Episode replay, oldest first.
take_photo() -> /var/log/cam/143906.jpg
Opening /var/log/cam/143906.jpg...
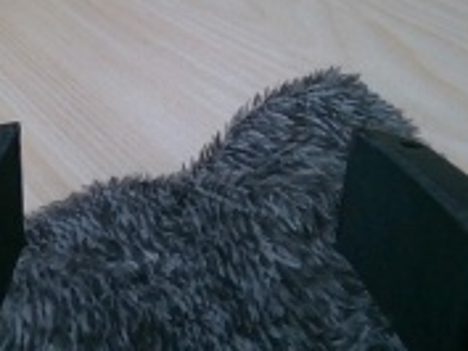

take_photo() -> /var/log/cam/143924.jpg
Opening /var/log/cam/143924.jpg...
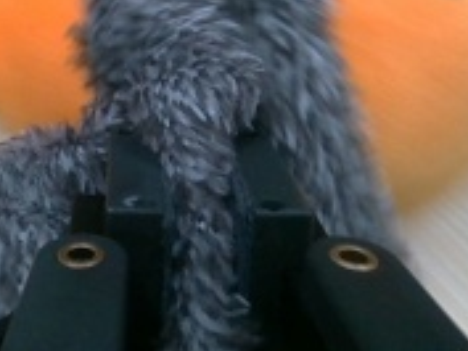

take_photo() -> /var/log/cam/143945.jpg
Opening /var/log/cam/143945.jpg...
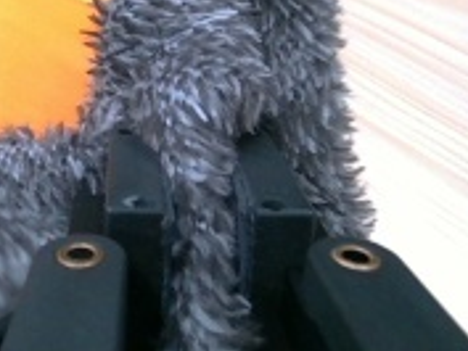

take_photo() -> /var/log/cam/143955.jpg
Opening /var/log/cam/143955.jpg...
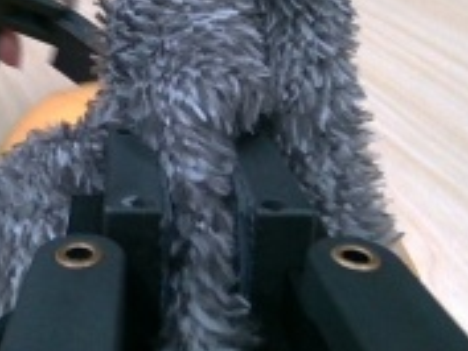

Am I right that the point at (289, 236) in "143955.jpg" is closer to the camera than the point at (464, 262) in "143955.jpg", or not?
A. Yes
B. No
A
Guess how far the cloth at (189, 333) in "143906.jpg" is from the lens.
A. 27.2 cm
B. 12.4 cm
B
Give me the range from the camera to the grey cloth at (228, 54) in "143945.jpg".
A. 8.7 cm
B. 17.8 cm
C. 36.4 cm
A
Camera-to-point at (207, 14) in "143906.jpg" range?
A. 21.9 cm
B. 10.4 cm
A
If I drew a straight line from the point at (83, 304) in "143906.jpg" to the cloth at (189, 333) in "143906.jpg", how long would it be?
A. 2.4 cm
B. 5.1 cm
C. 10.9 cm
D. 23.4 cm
A
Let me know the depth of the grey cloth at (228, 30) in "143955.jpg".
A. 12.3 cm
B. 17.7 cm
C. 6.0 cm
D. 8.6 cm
D
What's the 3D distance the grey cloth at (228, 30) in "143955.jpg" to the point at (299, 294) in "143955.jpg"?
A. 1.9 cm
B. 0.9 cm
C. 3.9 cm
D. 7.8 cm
C
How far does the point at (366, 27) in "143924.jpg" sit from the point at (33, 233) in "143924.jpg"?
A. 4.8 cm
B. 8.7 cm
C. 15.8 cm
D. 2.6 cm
B
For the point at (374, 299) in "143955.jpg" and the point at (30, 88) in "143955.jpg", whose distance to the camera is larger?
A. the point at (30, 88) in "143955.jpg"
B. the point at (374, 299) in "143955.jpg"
A
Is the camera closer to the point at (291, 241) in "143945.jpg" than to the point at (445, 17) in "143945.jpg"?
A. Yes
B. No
A
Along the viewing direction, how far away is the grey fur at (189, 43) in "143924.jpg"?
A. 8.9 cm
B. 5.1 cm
A
